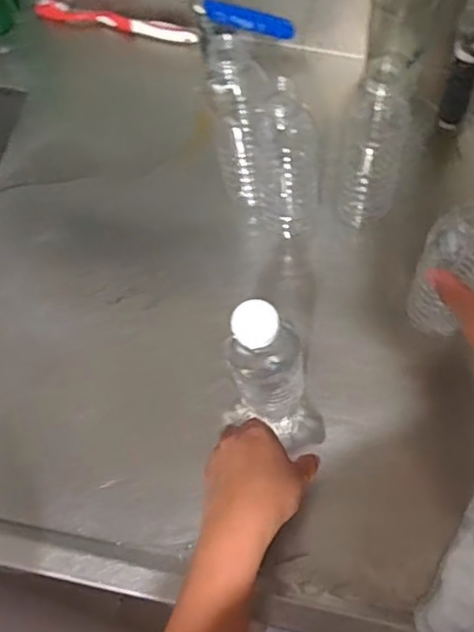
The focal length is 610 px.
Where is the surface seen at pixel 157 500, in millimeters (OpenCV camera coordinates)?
(-75, 178, 569)

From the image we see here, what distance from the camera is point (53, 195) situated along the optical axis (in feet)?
2.169

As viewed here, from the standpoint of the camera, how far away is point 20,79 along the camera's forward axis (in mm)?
837

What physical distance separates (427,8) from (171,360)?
0.413 metres

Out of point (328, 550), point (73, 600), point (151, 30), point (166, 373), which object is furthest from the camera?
point (73, 600)

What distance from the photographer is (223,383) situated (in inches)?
23.18

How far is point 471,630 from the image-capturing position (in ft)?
1.396

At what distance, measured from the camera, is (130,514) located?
0.565m

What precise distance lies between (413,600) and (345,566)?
6.9 cm

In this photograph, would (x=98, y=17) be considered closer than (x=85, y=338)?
No

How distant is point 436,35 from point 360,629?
564mm

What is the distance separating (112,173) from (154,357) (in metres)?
0.219

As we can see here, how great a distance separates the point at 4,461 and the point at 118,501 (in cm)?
10.9

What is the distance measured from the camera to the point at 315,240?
62.0 centimetres

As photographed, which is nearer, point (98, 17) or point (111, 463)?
point (111, 463)

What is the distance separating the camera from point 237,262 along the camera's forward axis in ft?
2.243

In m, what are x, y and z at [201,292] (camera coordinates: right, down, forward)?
(-0.034, -0.019, 0.635)

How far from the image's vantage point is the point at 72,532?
549 mm

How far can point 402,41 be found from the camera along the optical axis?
0.650 metres

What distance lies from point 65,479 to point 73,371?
0.342 ft

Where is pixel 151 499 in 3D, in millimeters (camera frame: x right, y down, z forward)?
(-81, 177, 569)

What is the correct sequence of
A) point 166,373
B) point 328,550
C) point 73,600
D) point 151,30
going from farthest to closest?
1. point 73,600
2. point 151,30
3. point 166,373
4. point 328,550

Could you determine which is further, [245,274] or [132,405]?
[245,274]
